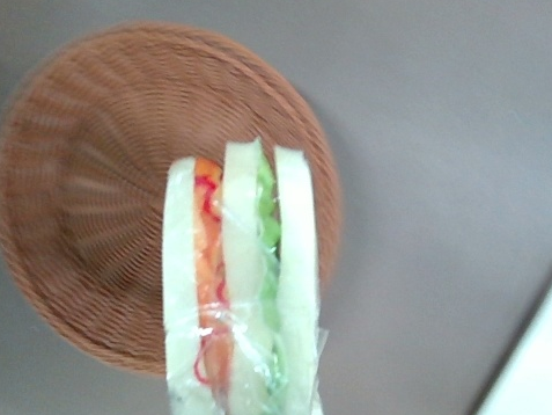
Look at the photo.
The basket at (82, 215) lies at roughly 431 mm from the camera.
Comparing how far the sandwich at (243, 328) and point (117, 60) are from the camera, the farther is point (117, 60).
For point (210, 189) versus point (368, 170), closer to the camera is point (210, 189).
Judging by eye, point (215, 193) is 134 mm from the camera.
